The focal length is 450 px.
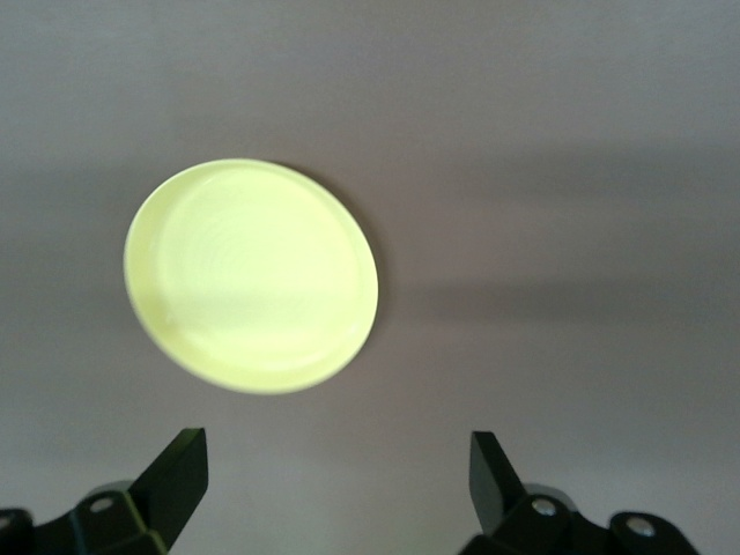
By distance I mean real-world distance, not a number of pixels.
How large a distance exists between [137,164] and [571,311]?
13.24 inches

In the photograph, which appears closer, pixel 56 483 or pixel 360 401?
pixel 360 401

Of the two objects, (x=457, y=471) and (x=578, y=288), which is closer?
(x=578, y=288)

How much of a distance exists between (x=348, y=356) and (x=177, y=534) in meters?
0.23

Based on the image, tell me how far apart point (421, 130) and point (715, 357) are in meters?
0.29

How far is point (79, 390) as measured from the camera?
0.40m

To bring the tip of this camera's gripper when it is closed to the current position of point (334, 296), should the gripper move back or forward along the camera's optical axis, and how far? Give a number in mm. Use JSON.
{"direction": "forward", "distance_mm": 178}

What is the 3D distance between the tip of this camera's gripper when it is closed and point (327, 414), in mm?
239

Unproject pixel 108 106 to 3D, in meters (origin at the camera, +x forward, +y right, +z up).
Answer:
(0.297, -0.178, 0.116)

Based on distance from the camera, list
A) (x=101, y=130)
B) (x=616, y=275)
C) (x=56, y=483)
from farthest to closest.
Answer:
(x=56, y=483) → (x=616, y=275) → (x=101, y=130)

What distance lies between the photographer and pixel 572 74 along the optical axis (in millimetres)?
275

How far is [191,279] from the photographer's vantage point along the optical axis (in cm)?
34.2

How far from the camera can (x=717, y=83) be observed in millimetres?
273

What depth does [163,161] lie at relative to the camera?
0.31 metres

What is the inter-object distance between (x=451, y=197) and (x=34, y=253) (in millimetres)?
322

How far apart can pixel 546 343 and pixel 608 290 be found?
62mm

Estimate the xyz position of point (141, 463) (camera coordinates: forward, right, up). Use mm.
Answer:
(431, -225, -179)

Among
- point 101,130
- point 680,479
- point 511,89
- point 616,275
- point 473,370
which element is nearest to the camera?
point 511,89

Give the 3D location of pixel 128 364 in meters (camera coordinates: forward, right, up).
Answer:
(0.384, -0.211, -0.074)

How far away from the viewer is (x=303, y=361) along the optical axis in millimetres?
365

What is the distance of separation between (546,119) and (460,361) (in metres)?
0.19

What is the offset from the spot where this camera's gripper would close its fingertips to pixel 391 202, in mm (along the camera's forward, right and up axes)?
(151, 24, 113)

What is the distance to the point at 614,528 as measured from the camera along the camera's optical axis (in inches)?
3.78

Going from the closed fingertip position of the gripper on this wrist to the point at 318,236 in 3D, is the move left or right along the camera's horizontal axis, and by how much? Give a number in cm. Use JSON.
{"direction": "left", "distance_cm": 2.8}

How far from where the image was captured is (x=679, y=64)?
27.0 cm

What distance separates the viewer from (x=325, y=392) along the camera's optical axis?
1.262 ft

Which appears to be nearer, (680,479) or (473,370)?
(473,370)
